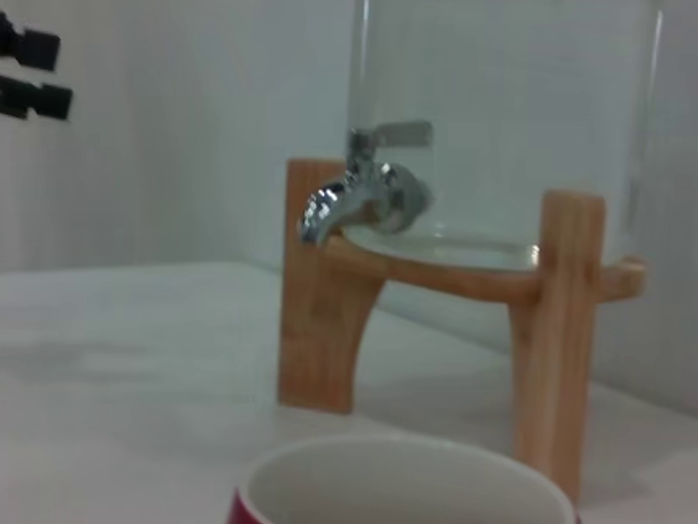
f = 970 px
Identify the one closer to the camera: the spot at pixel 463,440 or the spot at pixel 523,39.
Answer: The spot at pixel 523,39
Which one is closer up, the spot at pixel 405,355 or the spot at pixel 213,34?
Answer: The spot at pixel 405,355
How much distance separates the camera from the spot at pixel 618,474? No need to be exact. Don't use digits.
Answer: Twenty inches
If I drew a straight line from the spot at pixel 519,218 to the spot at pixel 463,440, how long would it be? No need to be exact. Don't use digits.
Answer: Six inches
